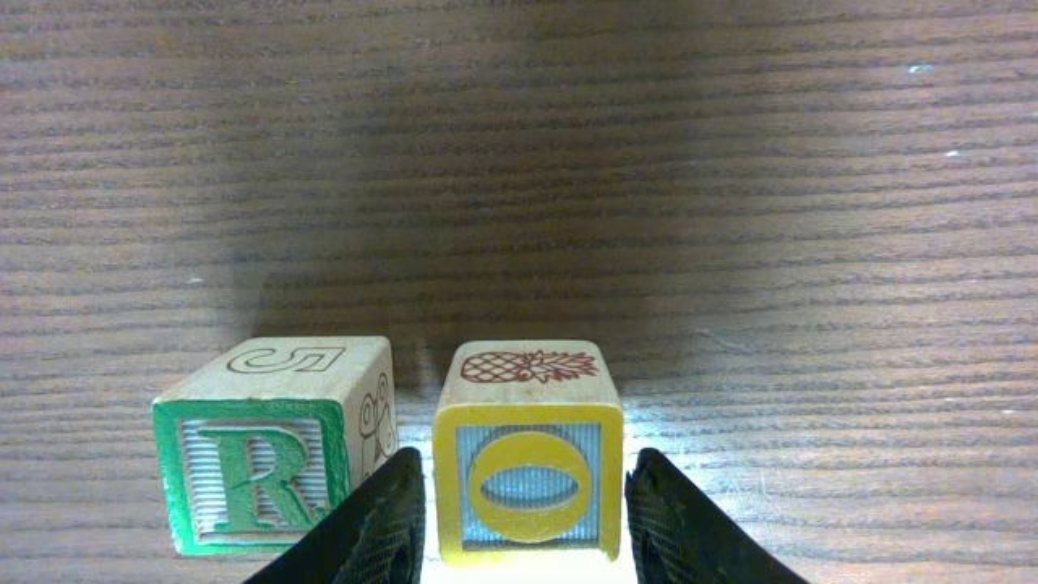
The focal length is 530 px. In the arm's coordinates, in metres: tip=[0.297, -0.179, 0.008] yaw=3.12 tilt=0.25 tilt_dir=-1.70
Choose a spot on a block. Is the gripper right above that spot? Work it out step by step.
Block: at (276, 424)
Going straight down, the gripper lands at: (517, 479)
Gap right in the image ≈ -0.037 m
Gap up in the image ≈ 0.016 m
Image right, in the arm's axes = (cos(yaw), sin(yaw)) = (cos(3.12), sin(3.12)) = (-1.000, 0.022)
Image up, in the arm's axes = (-sin(yaw), cos(yaw)) = (-0.022, -1.000)
Move = gap right × image right + gap up × image up = -0.037 × (-1.000, 0.022) + 0.016 × (-0.022, -1.000) = (0.037, -0.017) m
Target = tip + move = (0.297, -0.179) + (0.037, -0.017) = (0.334, -0.196) m
Length of the move = √(0.037² + (-0.017)²) = 0.041 m
Lined up (within 0.02 m)? 0.041 ≥ 0.02, so no
